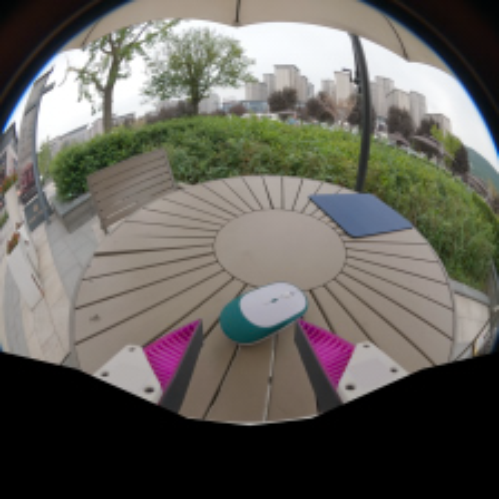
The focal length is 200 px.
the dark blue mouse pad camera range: 16.4 in.
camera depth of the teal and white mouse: 7.6 in.
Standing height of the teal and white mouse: 1.2 in.
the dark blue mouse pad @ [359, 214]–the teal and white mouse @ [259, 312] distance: 14.6 in.
